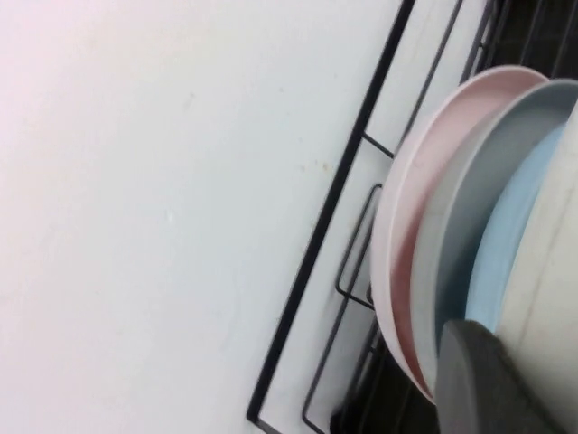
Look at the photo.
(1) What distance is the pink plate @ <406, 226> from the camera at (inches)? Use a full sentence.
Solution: From where the picture was taken, the pink plate @ <406, 226> is about 9.7 inches away.
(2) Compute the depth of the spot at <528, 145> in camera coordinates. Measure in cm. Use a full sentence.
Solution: The depth of the spot at <528, 145> is 23.7 centimetres.
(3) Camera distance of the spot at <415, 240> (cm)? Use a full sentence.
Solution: The spot at <415, 240> appears at a camera distance of 24.5 centimetres.
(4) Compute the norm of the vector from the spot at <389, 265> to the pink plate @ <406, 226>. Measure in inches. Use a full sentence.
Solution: The real-world distance between the spot at <389, 265> and the pink plate @ <406, 226> is approximately 0.8 inches.
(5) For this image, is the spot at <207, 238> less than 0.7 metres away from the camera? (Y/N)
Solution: Y
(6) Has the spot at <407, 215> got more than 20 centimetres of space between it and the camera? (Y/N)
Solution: Y
